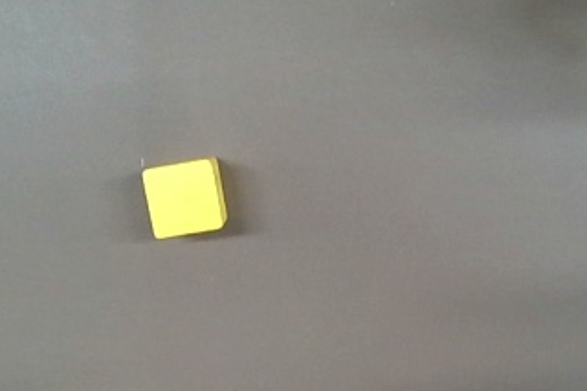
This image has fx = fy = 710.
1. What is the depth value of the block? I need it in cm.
49.0 centimetres
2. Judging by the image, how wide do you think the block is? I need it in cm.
5.6 centimetres
